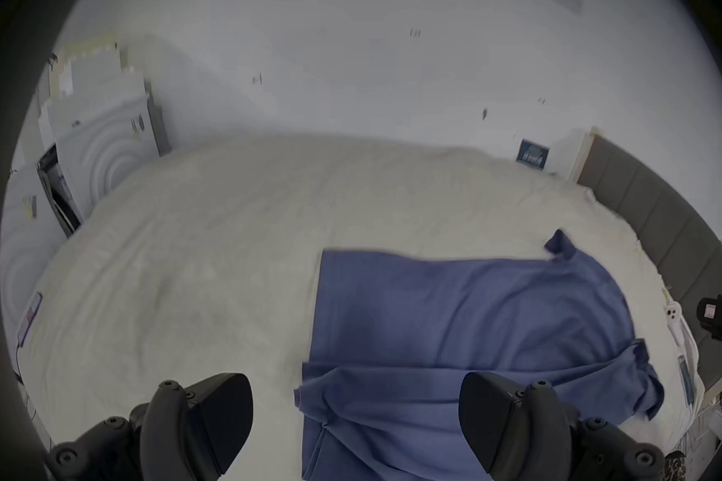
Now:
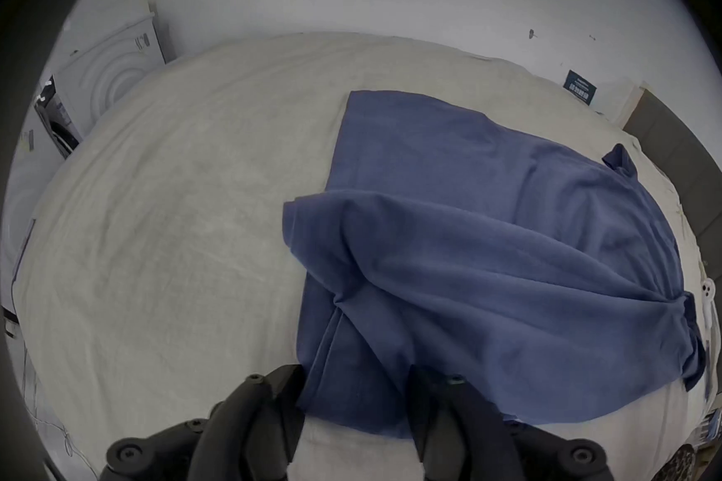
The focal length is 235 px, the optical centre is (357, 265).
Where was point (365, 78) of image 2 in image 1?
[334, 224]
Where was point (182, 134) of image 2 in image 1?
[192, 275]
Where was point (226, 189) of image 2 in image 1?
[242, 346]
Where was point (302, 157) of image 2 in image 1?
[291, 322]
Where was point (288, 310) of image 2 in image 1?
[295, 430]
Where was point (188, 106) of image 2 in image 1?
[191, 239]
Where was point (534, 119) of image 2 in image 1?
[476, 235]
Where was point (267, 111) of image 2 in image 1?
[260, 266]
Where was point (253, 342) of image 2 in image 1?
[276, 448]
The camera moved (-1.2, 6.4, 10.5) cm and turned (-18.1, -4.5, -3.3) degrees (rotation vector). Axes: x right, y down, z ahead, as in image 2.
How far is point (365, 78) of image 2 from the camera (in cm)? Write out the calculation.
Same point in image 1: (334, 224)
Lens distortion: too large to triangulate
Depth by eye ≈ 26.0 cm
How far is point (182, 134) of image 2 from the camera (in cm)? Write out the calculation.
Same point in image 1: (192, 275)
Lens distortion: too large to triangulate
Depth by eye ≈ 20.6 cm
